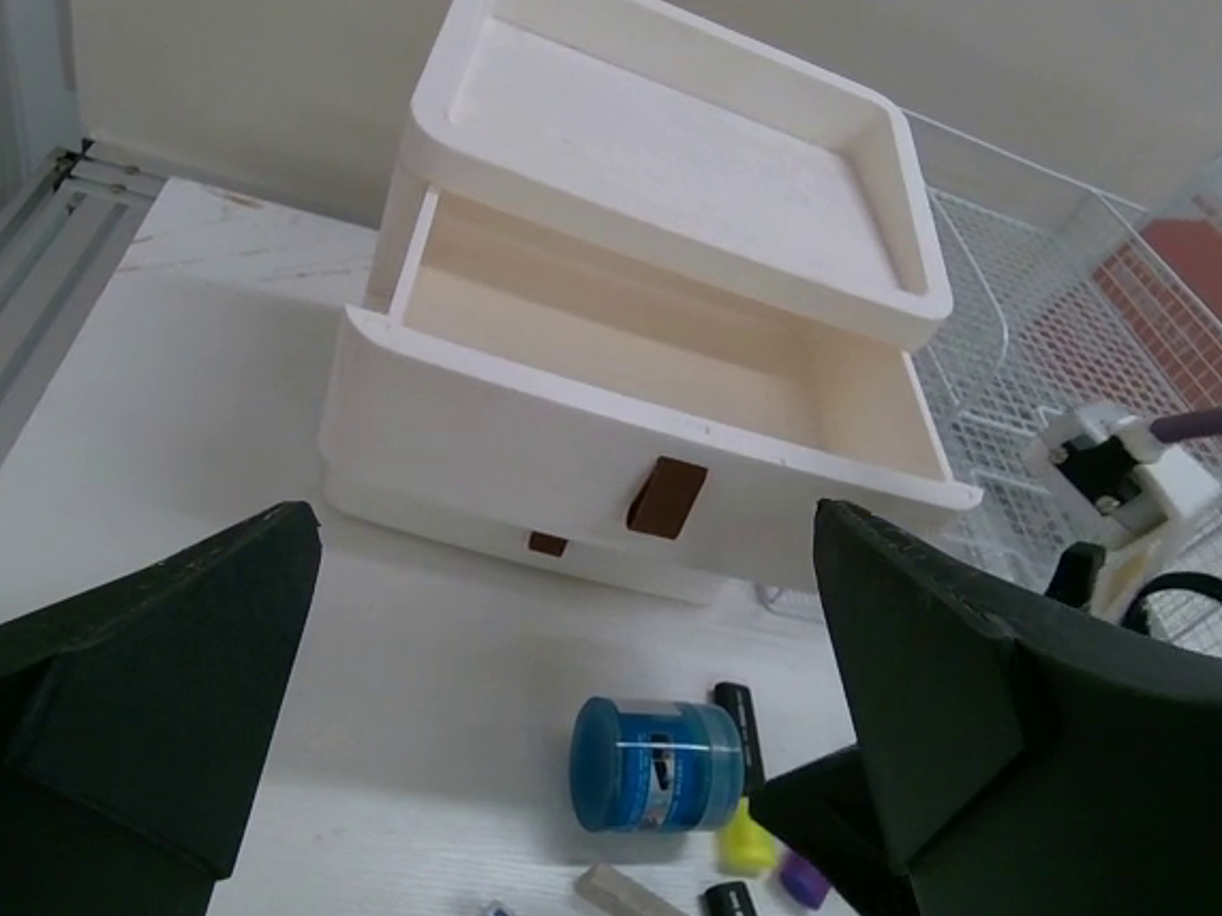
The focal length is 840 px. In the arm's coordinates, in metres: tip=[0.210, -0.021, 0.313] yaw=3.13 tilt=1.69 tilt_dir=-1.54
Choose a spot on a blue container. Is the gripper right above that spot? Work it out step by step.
Blue container: pixel (655, 762)
Spot straight below the gripper: below the picture
Gap right in the picture ≈ 0.131 m
Gap up in the picture ≈ 0.083 m
Picture right, in the arm's axes = (cos(yaw), sin(yaw)) = (cos(3.13), sin(3.13)) = (-1.000, 0.012)
Picture up, in the arm's axes = (-sin(yaw), cos(yaw)) = (-0.012, -1.000)
Move = gap right × picture right + gap up × picture up = 0.131 × (-1.000, 0.012) + 0.083 × (-0.012, -1.000) = (-0.132, -0.081) m
Target = tip + move = (0.210, -0.021) + (-0.132, -0.081) = (0.078, -0.102) m
Length of the move = √((-0.132)² + (-0.081)²) = 0.155 m
Lined up (within 0.02 m)? 0.155 ≥ 0.02, so no
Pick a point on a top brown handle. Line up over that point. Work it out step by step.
Top brown handle: pixel (664, 501)
Spot straight below the gripper: below the picture
Gap right in the picture ≈ 0.077 m
Gap up in the picture ≈ 0.118 m
Picture right, in the arm's axes = (cos(yaw), sin(yaw)) = (cos(3.13), sin(3.13)) = (-1.000, 0.012)
Picture up, in the arm's axes = (-sin(yaw), cos(yaw)) = (-0.012, -1.000)
Move = gap right × picture right + gap up × picture up = 0.077 × (-1.000, 0.012) + 0.118 × (-0.012, -1.000) = (-0.078, -0.117) m
Target = tip + move = (0.210, -0.021) + (-0.078, -0.117) = (0.132, -0.138) m
Length of the move = √((-0.078)² + (-0.117)²) = 0.141 m
Already lined up (within 0.02 m)? 0.141 ≥ 0.02, so no
